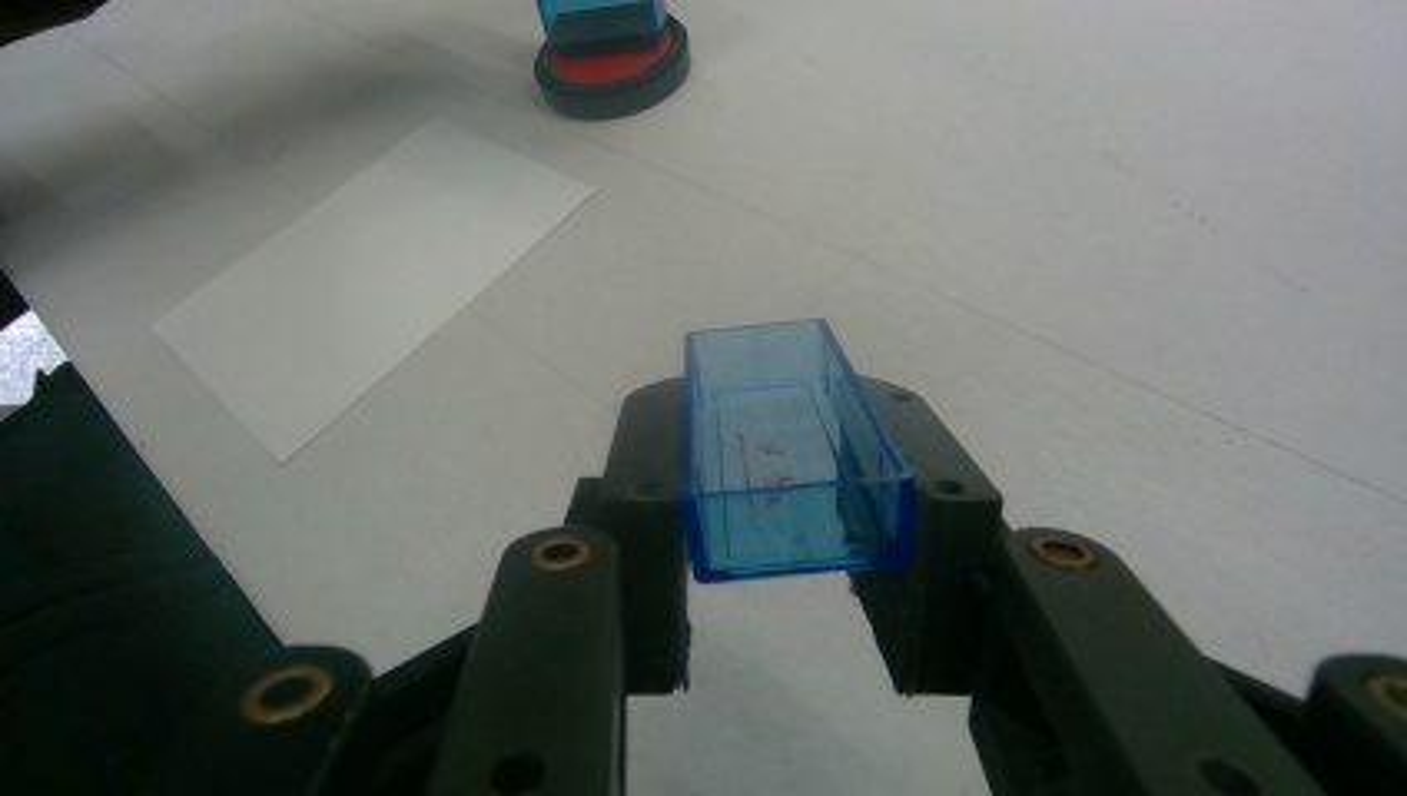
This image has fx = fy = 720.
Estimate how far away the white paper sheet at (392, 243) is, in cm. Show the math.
Physical span ~ 14.4 cm
Edges: (220, 393), (504, 147)
Span in the image = sqrt((504 - 220)**2 + (393 - 147)**2) = 376 px
Depth = focal length * physical span / span in the image = 720 * 14.4 / 376 = 27.6 cm
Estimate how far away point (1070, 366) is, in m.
0.203
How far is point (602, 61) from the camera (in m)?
0.308
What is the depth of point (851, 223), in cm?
24.8
